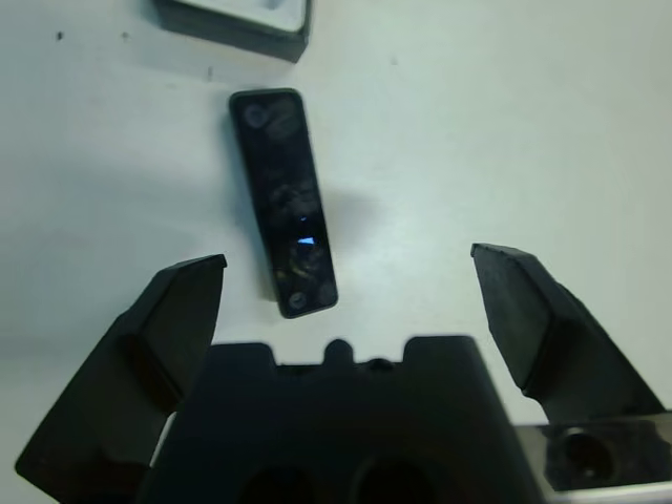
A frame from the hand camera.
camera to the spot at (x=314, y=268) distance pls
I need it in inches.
5.6 in.
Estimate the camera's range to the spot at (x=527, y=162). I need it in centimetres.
18.0 cm.
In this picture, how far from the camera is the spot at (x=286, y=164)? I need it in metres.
0.126 m.
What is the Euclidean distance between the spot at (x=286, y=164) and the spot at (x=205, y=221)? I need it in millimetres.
42 mm.
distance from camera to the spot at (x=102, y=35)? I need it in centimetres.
10.4 cm.
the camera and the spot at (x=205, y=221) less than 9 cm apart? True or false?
False.
